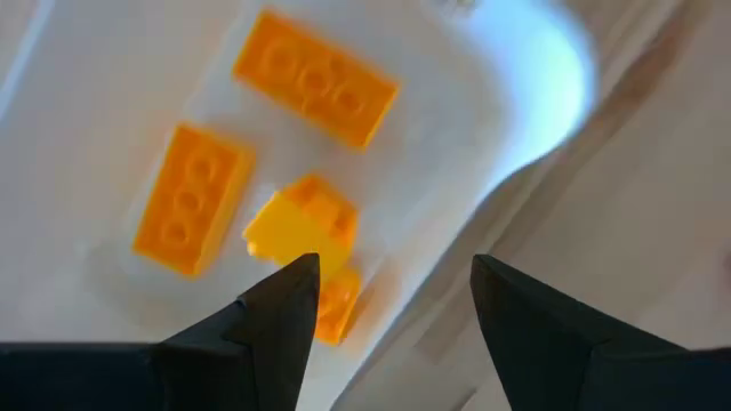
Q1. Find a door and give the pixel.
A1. not found

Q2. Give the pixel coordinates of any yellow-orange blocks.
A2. (314, 78)

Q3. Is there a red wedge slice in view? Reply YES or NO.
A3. NO

